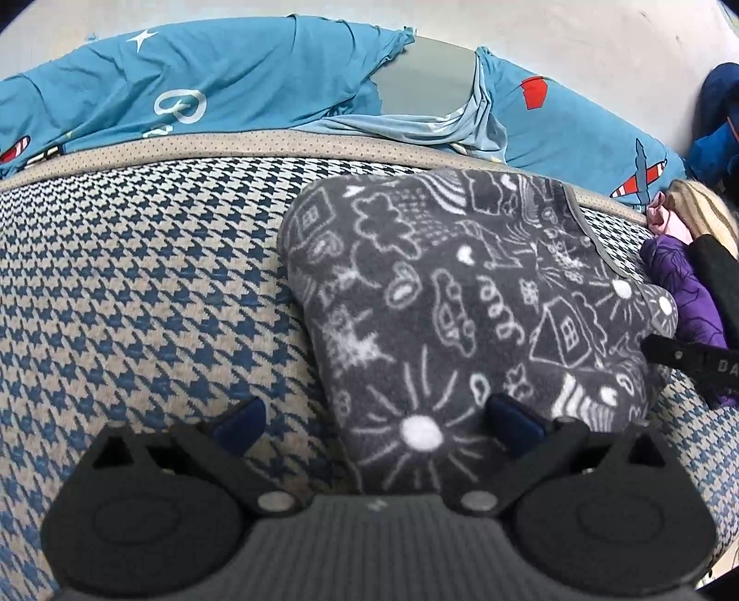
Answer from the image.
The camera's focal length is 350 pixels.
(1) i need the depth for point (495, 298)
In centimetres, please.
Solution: About 15.0 cm.
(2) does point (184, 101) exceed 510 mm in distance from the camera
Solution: No.
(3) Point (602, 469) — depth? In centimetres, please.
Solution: About 6.2 cm.
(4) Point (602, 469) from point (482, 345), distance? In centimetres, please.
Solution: About 8.8 cm.
